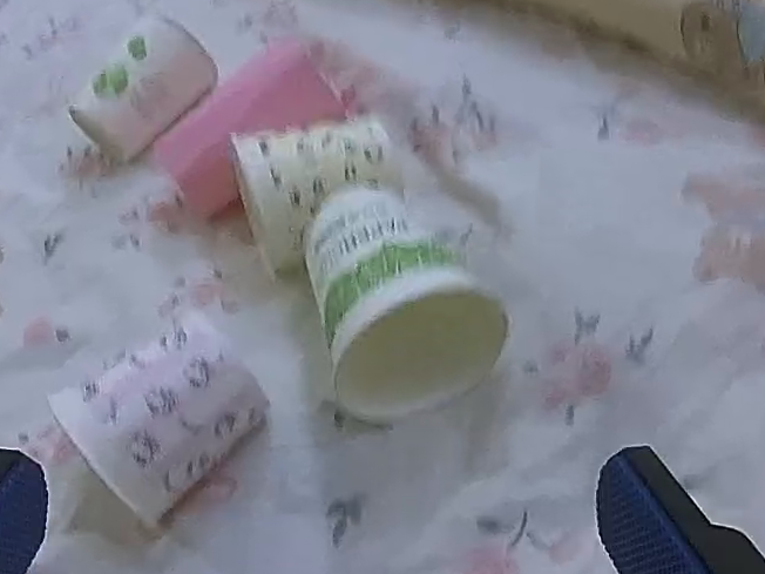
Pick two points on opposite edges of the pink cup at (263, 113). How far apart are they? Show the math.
Physical span ≈ 9.3 cm
Edge pixels: (175, 183), (317, 72)
Apparent span = √((317 − 175)² + (183 − 72)²) = 180 px
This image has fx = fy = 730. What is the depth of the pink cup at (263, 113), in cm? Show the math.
Depth = focal length × physical span / apparent span = 730 × 9.3 / 180 = 37.7 cm
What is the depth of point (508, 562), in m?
0.240
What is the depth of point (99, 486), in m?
0.306
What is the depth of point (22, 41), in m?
0.573
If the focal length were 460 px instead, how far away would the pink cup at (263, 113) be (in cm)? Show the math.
Depth = focal length × physical span / apparent span = 460 × 9.3 / 180 = 23.8 cm
